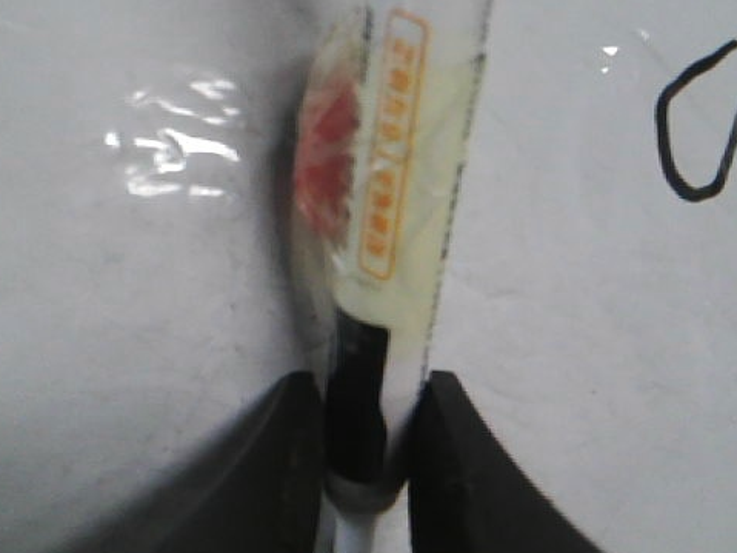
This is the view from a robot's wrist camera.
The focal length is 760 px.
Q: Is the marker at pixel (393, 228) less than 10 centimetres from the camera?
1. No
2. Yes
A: 2
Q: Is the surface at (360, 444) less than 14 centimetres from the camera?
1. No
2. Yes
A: 2
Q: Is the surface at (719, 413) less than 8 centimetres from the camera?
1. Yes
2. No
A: 2
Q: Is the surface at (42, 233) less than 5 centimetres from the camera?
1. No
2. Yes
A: 1
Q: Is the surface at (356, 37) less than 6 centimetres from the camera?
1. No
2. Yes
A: 1
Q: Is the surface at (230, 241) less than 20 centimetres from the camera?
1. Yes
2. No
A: 1
